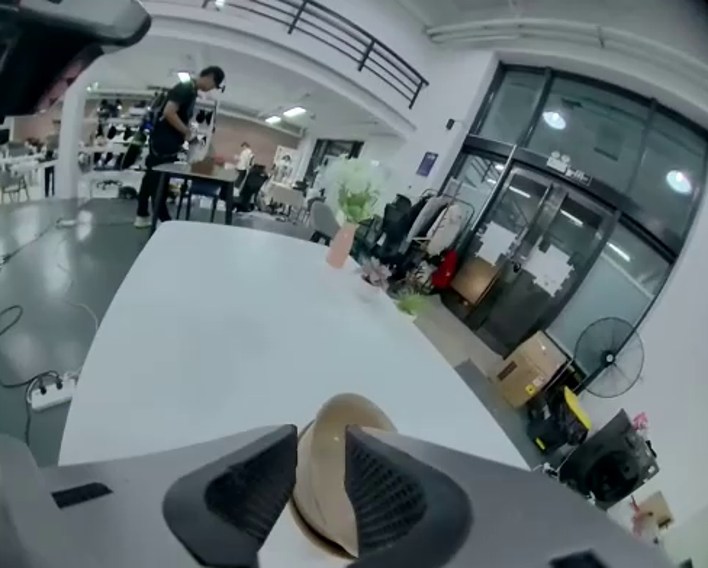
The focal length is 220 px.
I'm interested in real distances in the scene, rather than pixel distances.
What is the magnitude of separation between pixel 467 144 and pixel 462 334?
353.2cm

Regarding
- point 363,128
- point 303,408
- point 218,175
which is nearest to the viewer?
point 303,408

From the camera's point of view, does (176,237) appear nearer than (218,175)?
Yes

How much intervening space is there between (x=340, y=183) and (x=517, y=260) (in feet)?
12.06

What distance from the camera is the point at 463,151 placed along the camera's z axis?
398.5 centimetres

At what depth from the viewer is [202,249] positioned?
1.480ft

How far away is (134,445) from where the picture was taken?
10.8 cm

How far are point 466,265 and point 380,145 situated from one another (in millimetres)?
3531

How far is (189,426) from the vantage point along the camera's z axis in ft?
0.51

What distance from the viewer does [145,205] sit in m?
1.89

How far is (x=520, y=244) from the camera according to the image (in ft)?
10.36

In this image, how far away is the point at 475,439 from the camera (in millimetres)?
313

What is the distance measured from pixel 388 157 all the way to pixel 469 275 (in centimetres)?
323.4

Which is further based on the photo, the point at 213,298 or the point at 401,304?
the point at 401,304

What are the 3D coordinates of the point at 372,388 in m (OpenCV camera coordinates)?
(0.031, 0.160, 0.319)

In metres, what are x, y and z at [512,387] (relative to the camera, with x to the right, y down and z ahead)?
(1.905, 1.116, 2.178)

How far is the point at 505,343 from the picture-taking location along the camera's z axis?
3149mm

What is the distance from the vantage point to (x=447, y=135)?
3.87 metres

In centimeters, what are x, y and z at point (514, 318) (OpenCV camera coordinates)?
(250.5, 45.5, 310.7)

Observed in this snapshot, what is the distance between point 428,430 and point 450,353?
8.398 feet

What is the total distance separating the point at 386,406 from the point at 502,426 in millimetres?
2388

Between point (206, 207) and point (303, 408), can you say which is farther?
point (206, 207)

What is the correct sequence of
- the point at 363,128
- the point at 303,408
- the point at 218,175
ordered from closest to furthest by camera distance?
1. the point at 303,408
2. the point at 218,175
3. the point at 363,128
